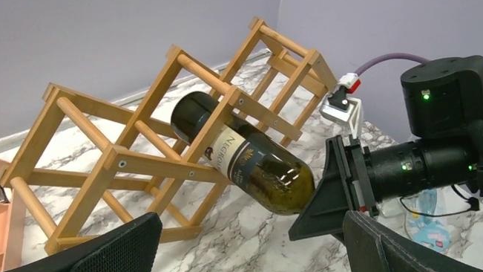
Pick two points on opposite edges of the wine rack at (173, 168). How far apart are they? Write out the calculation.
Real span ≈ 22.2 cm
Edges: (152, 84), (200, 231)
Span in the image = √((200 − 152)² + (231 − 84)²) = 155 px
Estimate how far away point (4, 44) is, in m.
0.497
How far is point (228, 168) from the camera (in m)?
0.387
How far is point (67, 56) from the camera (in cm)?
57.0
